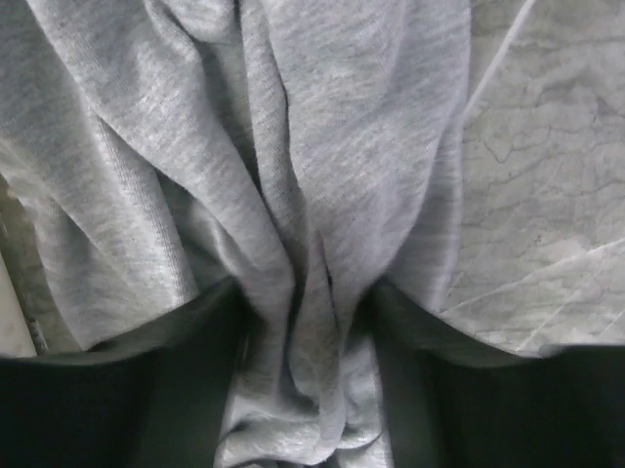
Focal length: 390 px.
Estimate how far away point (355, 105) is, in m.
0.103
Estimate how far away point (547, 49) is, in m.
0.114
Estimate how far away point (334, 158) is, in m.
0.107
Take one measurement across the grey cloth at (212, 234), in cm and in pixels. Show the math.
Real size: about 15.6 cm
Edge pixels: (37, 234), (457, 234)
Size in pixels = 457 - 37 = 420 px
